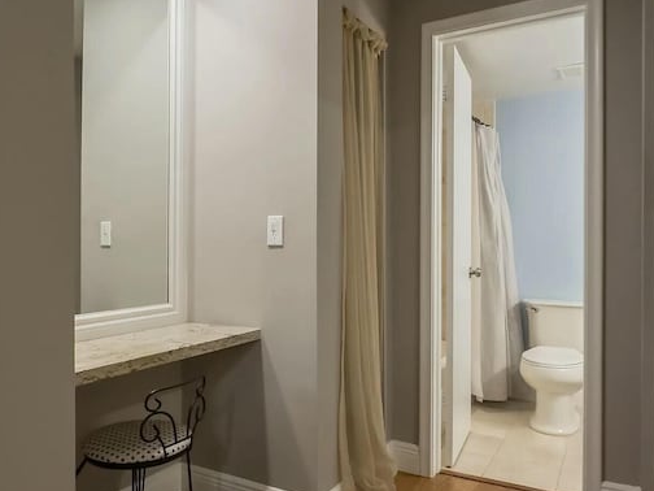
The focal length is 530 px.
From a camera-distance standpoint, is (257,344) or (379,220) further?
(379,220)

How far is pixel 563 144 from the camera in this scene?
14.8 feet

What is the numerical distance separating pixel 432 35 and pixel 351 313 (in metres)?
1.54

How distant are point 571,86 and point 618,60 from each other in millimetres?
2114

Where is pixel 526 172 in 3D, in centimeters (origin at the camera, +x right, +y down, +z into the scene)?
(168, -62, 463)

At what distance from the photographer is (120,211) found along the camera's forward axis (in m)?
2.26

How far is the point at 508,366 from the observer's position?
4.29 meters

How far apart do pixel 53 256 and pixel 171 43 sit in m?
1.66

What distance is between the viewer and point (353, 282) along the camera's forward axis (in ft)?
7.94

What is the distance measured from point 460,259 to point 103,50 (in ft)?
6.90

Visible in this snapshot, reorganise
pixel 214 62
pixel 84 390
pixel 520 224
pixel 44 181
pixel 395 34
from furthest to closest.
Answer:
1. pixel 520 224
2. pixel 395 34
3. pixel 214 62
4. pixel 84 390
5. pixel 44 181

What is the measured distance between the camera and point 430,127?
284 centimetres

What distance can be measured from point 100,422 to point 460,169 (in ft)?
7.39

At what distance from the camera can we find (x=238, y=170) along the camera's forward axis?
2.38 metres

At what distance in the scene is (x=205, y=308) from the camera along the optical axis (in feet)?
8.06

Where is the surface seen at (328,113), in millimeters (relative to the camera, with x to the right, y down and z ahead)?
(6, -559, 2283)

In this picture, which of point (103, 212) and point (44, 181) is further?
point (103, 212)

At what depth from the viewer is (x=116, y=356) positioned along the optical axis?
1.71 meters

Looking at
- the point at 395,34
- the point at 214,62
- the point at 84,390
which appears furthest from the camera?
the point at 395,34

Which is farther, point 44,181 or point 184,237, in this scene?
point 184,237

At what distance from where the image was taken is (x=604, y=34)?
2478mm

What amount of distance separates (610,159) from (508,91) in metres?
2.25

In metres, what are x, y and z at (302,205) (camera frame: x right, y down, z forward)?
(-0.10, -0.16, 2.21)
